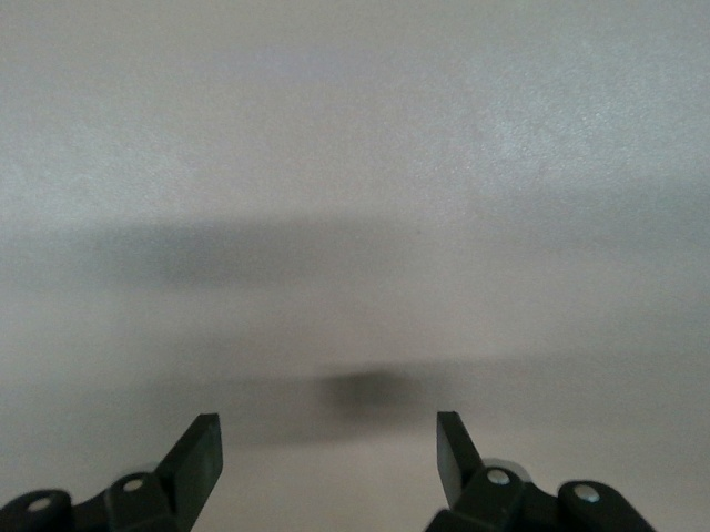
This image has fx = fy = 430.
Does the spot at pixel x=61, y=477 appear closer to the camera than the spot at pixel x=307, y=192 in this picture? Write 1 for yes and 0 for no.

0

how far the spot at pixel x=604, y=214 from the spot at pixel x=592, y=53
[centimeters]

6.6

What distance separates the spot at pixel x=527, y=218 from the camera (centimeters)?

18.6

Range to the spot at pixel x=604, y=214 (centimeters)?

18.4

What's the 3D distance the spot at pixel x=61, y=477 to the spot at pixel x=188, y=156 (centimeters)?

18.0

